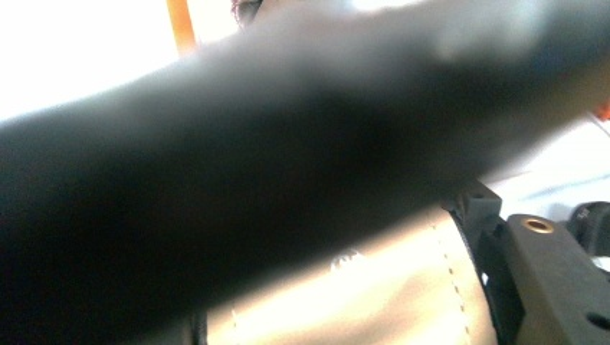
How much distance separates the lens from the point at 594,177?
175 millimetres

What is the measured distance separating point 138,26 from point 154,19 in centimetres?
1.3

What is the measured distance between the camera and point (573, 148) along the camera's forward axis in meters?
0.18

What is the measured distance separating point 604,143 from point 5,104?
340mm

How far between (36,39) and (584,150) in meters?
0.34

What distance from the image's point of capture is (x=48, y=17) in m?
0.21

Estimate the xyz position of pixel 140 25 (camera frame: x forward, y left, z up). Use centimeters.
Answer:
(21.7, 11.6, 10.4)

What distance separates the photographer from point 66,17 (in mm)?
213

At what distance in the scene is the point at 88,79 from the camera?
0.604ft

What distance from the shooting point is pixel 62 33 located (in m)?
0.20

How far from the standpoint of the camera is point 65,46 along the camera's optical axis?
198mm

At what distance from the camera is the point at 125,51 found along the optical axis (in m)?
0.20

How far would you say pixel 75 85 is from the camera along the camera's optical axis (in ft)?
0.59

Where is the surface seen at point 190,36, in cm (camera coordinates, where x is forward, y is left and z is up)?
(11.2, 4.1, 4.9)

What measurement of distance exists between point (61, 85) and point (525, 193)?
264mm

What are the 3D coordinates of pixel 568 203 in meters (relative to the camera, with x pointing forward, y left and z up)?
(0.168, -0.143, -0.017)
